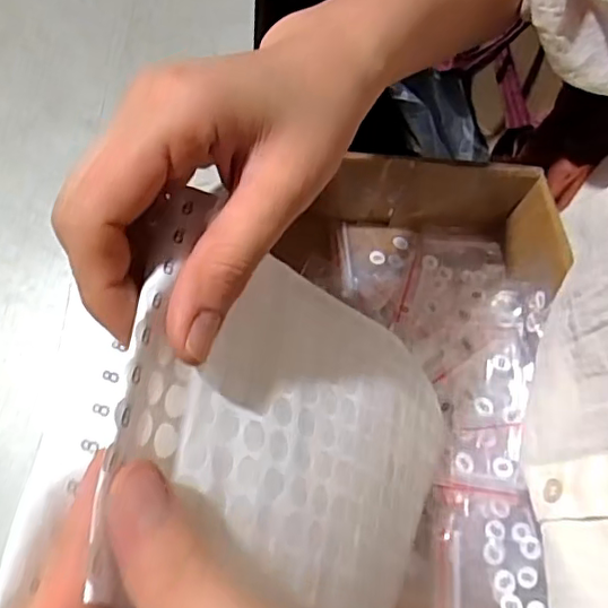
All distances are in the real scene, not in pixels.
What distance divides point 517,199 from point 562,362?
0.383ft

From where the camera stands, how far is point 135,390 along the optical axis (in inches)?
7.57

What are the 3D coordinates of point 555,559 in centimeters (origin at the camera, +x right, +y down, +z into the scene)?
(10.7, 10.5, 32.3)

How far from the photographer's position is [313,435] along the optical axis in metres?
0.262

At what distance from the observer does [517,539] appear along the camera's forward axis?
0.371 metres

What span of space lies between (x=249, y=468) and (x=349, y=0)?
0.191 metres

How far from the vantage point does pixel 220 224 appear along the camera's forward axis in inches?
8.05

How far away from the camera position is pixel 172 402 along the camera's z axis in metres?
0.214

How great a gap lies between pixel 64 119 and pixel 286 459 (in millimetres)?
198

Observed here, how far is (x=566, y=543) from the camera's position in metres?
0.325

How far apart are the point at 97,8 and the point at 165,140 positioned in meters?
0.204

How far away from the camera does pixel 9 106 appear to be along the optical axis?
1.023 ft

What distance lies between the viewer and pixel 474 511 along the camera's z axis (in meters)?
0.373

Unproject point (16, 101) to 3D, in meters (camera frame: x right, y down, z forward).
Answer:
(-0.157, -0.110, 0.313)

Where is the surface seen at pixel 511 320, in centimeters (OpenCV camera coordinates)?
(12.2, 0.4, 40.7)

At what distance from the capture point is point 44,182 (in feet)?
0.963

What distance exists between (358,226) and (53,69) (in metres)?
0.222
